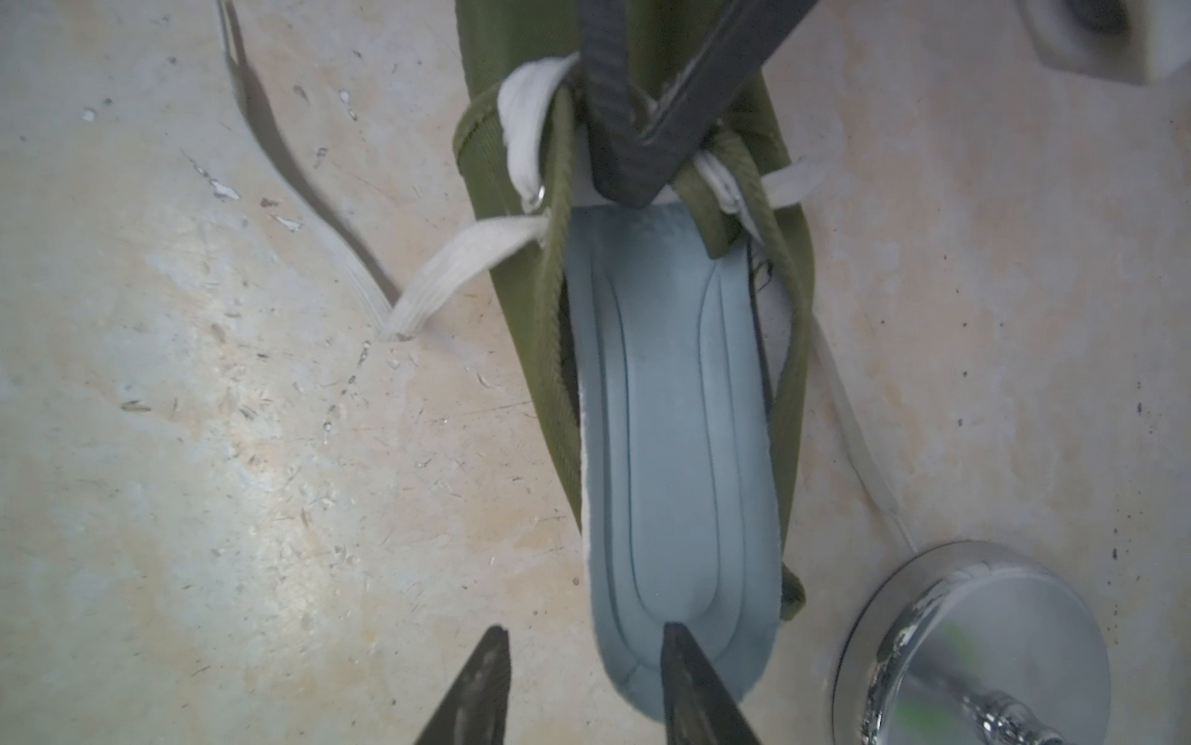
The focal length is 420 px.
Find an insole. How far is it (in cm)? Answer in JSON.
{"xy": [680, 498], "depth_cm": 12.6}
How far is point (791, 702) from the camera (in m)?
0.202
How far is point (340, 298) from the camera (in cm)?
15.9
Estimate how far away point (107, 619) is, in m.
0.149
